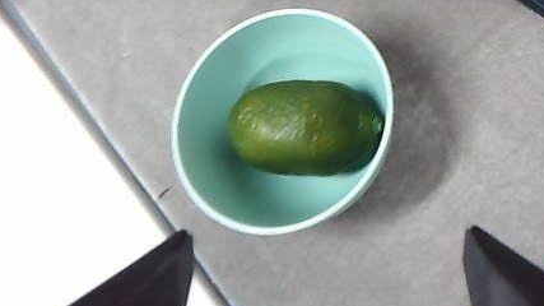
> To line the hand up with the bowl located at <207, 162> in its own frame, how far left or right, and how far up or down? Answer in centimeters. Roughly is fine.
6cm left, 6cm down
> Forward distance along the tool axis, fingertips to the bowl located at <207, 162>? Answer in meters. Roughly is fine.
0.17m
